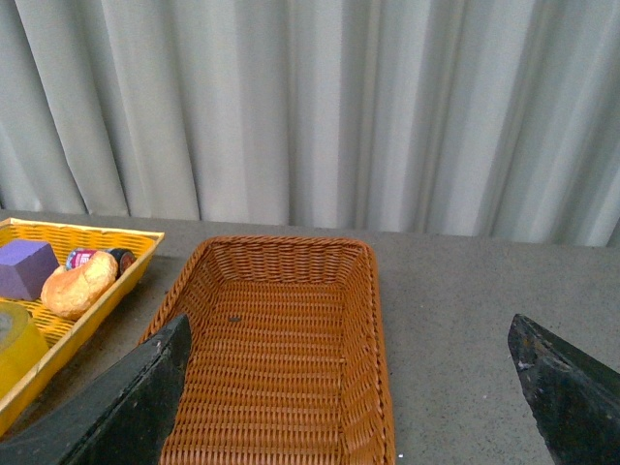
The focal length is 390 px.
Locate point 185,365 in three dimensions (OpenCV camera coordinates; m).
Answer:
(-0.031, 0.032, 0.095)

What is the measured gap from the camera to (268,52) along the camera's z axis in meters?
0.57

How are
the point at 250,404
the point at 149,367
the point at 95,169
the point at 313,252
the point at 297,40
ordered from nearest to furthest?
the point at 149,367 < the point at 250,404 < the point at 313,252 < the point at 297,40 < the point at 95,169

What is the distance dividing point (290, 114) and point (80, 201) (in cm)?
44.6

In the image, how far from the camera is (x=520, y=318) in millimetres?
97

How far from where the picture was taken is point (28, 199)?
75.2cm

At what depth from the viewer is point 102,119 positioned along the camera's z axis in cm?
66.1

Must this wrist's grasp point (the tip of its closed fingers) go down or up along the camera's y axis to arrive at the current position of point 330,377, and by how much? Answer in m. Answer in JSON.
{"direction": "down", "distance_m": 0.124}

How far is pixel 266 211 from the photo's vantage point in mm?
716

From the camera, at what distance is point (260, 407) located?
1.225ft

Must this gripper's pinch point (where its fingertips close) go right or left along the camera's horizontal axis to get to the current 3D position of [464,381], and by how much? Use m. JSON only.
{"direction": "right", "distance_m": 0.159}

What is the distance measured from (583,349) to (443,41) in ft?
1.51

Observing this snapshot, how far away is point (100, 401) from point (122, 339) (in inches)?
17.94

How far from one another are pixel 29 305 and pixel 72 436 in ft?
1.89

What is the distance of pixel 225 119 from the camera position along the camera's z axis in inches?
24.71

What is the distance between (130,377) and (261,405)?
331mm

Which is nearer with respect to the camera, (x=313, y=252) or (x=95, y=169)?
(x=313, y=252)

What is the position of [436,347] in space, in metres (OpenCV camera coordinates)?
(0.149, 0.131, 0.458)

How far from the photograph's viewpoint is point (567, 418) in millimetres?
80

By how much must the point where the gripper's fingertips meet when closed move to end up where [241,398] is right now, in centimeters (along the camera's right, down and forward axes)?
(-7.7, 13.8, 28.2)

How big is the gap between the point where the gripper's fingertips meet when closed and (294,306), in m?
0.41

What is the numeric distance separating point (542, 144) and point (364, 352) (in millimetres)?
482

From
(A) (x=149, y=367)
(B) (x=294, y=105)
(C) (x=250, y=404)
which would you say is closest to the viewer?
(A) (x=149, y=367)

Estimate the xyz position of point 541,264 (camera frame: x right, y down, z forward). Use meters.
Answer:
(0.369, 0.044, 0.615)

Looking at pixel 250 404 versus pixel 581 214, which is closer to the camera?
pixel 250 404

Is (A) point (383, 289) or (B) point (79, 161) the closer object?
(A) point (383, 289)

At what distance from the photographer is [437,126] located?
646mm
